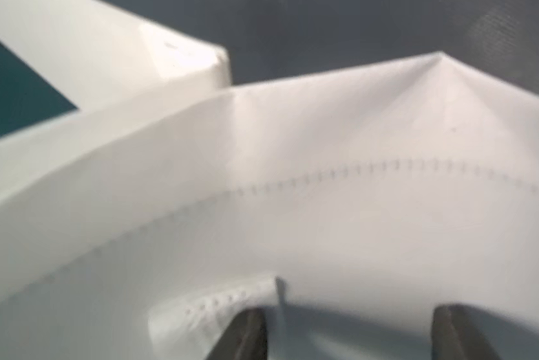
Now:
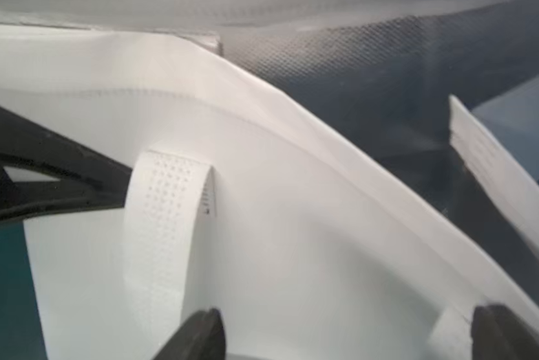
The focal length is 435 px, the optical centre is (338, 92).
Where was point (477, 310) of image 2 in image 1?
moved
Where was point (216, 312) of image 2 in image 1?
moved
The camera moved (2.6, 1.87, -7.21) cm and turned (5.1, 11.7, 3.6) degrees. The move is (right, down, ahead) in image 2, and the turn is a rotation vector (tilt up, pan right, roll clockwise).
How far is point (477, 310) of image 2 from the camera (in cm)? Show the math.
Match in image 1: it moved, so can't triangulate
Depth by eye ≈ 8.5 cm
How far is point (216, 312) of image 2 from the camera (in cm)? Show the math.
Match in image 1: it moved, so can't triangulate
Depth by eye ≈ 9.5 cm
